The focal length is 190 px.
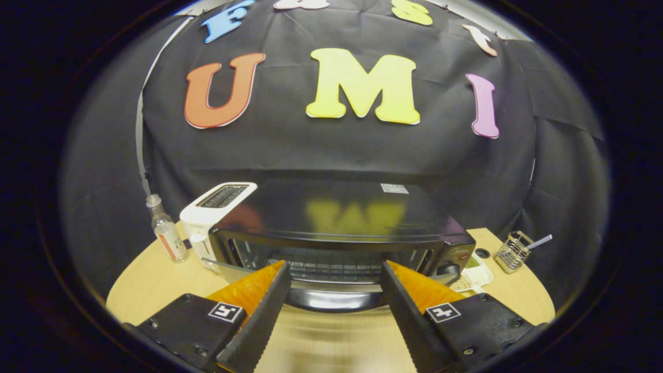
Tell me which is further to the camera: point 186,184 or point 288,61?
point 186,184

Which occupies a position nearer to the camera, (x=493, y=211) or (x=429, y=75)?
(x=429, y=75)

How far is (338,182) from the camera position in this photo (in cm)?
37.6

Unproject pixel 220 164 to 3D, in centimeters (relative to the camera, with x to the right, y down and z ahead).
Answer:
(-36.4, -8.5, 53.0)

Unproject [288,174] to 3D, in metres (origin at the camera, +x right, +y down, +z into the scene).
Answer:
(-0.131, -0.044, 0.555)

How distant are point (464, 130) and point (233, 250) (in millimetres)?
749

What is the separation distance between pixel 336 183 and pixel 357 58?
0.50m

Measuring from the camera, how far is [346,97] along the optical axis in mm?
507

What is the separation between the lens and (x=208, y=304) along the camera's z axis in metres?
0.06

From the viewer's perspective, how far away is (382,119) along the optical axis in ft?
1.71

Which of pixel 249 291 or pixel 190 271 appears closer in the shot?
pixel 249 291

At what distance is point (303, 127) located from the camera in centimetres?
52.4

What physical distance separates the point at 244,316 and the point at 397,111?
0.62 metres

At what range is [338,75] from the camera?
1.583ft

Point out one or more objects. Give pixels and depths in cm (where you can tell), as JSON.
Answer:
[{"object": "wire rack", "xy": [332, 269]}, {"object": "white slot toaster", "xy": [216, 212], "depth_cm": 29.3}, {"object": "black handle", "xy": [335, 297]}, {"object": "wire holder", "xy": [514, 249]}, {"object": "black toaster oven", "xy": [338, 215], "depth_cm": 23.8}, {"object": "small clear bottle", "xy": [166, 234]}]

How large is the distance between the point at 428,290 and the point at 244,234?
0.19 meters

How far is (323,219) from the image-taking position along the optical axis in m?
0.23

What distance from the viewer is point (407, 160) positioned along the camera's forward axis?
550 mm
